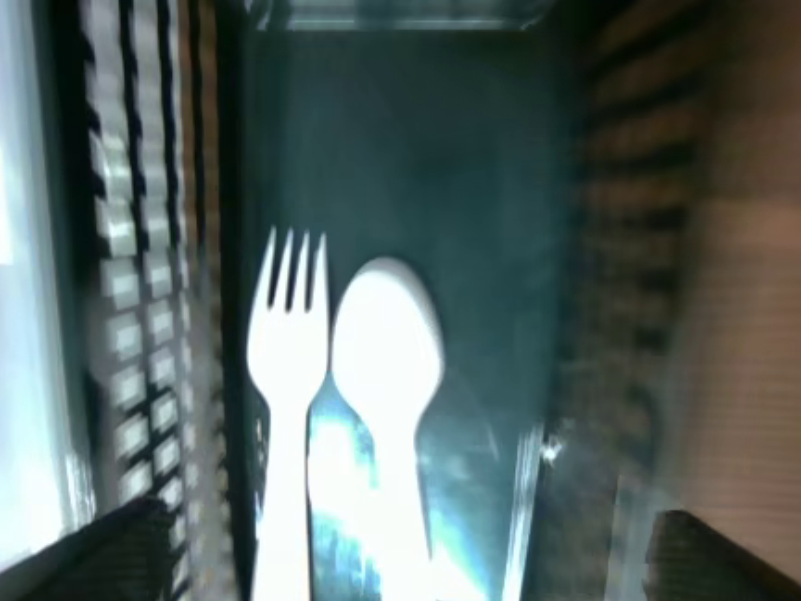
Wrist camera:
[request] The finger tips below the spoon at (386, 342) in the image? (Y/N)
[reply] Y.
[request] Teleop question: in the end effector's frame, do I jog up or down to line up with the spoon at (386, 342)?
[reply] Move the gripper down.
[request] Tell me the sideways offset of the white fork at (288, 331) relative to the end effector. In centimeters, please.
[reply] Best guess: 4.2cm left.
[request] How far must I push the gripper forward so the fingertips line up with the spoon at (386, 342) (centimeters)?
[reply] Roughly 11.9cm ahead of the tips.
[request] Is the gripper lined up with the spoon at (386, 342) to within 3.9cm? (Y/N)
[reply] Y
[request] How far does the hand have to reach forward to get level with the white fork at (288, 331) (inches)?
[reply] Something like 4.6in.
